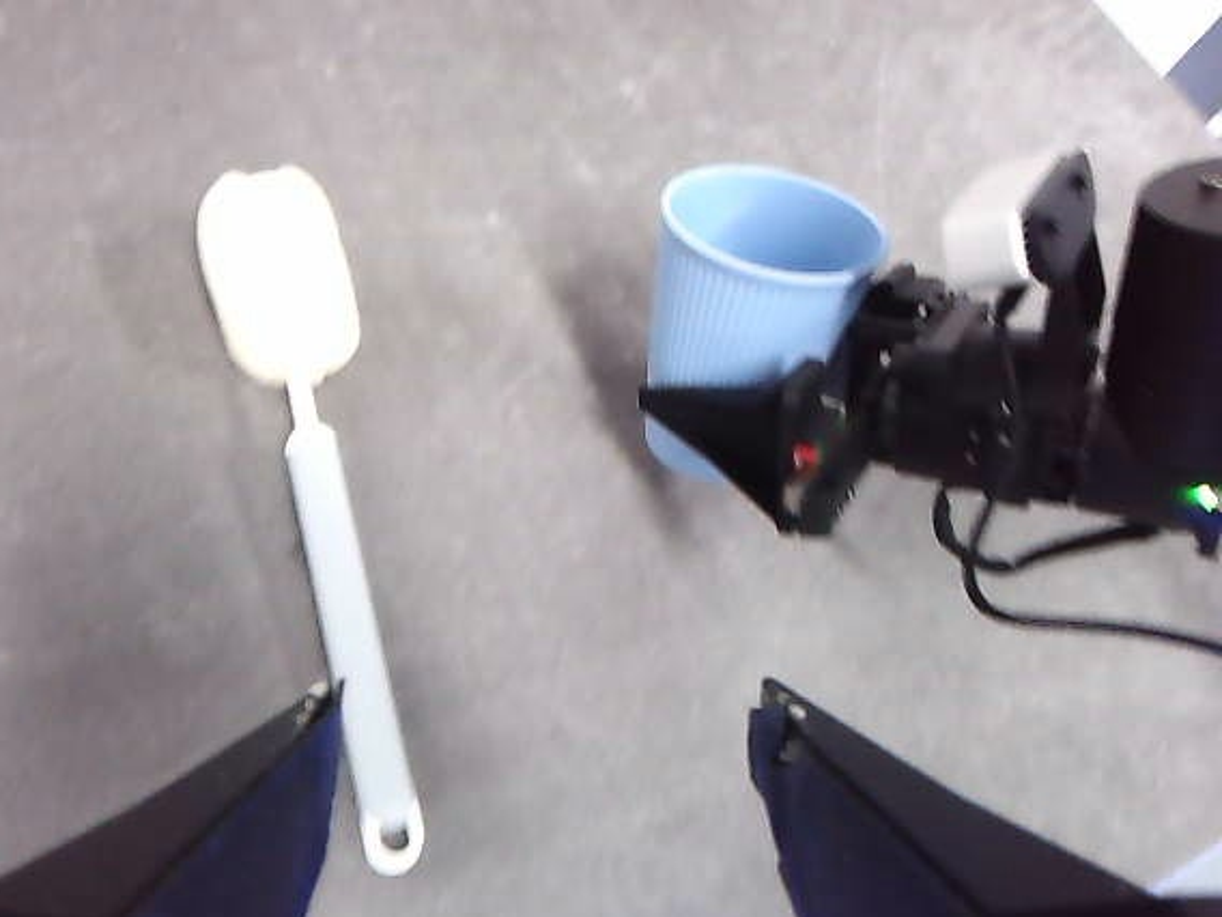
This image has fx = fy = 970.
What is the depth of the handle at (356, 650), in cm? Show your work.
Real size: about 17.0 cm
Endpoints: (310, 420), (401, 873)
Apparent size = sqrt((401 - 310)^2 + (873 - 420)^2) = 462 px
Depth = focal length * real size / apparent size = 970 * 17.0 / 462 = 35.7 cm
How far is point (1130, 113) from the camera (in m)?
0.796
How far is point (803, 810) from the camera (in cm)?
11.3
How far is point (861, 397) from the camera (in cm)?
34.4
